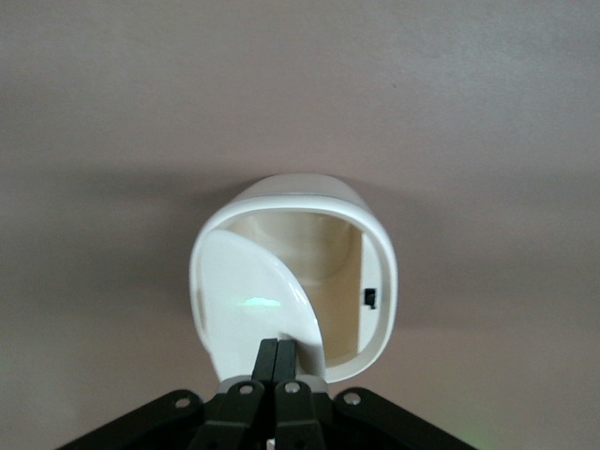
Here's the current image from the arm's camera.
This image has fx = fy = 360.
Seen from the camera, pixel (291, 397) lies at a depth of 10 centimetres.
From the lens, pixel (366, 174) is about 33 centimetres away.
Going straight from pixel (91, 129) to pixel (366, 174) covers 25 centimetres.
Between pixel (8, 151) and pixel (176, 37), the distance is 19 centimetres.
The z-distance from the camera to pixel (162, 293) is 37 centimetres.
